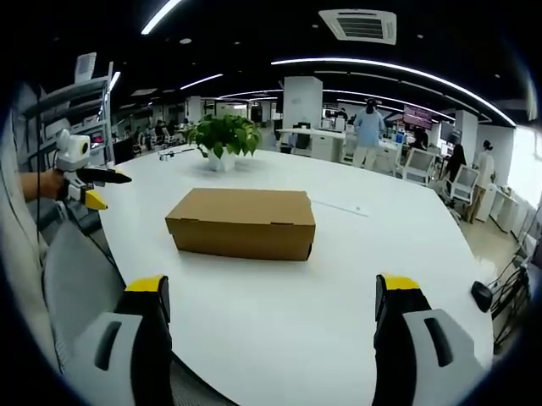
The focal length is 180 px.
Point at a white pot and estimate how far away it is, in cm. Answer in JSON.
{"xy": [224, 164], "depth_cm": 86.2}
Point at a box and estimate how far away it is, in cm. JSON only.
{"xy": [257, 224], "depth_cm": 31.1}
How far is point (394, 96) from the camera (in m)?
4.142
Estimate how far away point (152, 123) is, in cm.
494.5
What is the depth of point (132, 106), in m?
4.184
